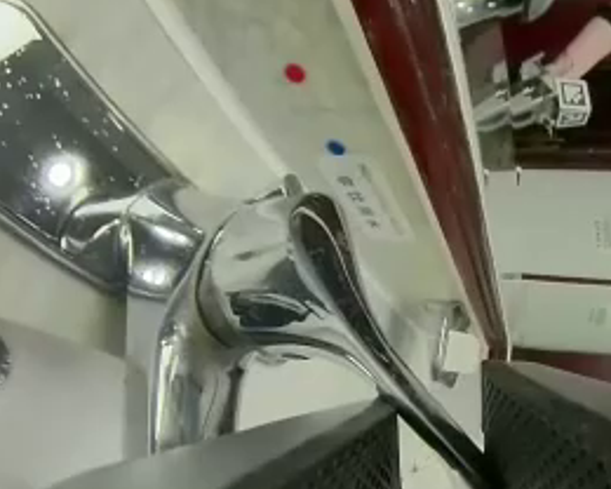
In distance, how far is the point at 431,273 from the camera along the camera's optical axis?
312 mm

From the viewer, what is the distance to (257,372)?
0.836 ft

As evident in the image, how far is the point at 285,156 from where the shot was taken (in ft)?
0.76

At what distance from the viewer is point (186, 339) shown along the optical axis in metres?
0.13

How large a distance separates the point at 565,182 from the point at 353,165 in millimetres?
903

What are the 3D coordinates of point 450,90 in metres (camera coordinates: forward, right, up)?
(0.138, 0.060, 0.069)

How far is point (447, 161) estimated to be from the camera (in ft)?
0.57

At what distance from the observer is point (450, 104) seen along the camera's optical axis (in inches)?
5.68

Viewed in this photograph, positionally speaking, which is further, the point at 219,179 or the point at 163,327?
the point at 219,179

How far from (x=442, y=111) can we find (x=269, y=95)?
9.4 cm

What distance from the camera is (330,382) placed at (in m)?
0.33

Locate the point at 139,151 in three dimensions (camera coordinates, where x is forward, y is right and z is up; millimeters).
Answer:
(168, -79, 41)

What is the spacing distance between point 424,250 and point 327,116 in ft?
0.48

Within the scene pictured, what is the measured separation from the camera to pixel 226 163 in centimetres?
21.3

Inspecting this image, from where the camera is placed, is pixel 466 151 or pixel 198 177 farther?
pixel 198 177

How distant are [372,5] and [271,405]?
0.861 ft

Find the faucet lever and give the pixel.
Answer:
(372, 351)

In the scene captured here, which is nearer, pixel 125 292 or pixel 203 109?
pixel 125 292
